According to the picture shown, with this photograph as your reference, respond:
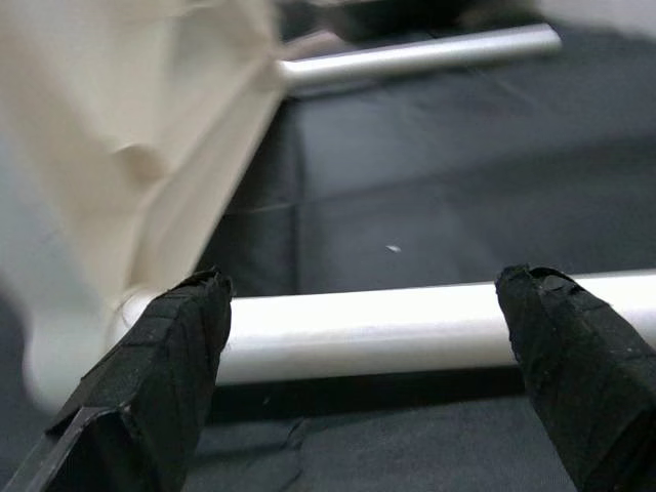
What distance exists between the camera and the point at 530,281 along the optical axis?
8.8cm

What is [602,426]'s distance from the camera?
0.225ft

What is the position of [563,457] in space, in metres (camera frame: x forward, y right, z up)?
(0.077, 0.044, -0.041)

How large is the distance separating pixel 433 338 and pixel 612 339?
0.12 m

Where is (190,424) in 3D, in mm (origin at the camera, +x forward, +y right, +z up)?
(76, -26, -34)

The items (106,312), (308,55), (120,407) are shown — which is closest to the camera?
(120,407)

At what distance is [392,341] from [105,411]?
0.15m

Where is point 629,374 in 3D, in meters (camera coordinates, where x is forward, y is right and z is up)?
(0.067, 0.049, -0.022)

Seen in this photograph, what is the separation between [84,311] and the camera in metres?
0.17

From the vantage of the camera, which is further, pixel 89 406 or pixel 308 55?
pixel 308 55

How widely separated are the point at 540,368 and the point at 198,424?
0.07m

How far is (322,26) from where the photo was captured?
878 mm

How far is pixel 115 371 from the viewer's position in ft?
0.21

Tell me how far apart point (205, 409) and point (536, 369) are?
0.226 feet

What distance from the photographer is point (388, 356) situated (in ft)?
0.63

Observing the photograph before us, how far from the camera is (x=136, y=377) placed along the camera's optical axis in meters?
0.06

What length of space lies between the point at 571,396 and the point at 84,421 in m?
0.08

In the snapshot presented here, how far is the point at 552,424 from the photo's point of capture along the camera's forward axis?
3.10 inches

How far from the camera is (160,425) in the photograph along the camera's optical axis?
66 mm

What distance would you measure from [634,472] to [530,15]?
951 mm

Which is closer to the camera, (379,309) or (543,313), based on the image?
(543,313)

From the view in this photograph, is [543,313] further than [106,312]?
No

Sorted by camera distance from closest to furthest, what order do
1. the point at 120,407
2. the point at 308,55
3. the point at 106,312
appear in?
1. the point at 120,407
2. the point at 106,312
3. the point at 308,55
